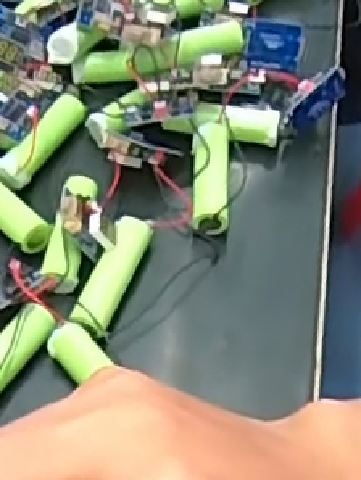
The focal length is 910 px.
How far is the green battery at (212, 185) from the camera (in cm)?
36.5
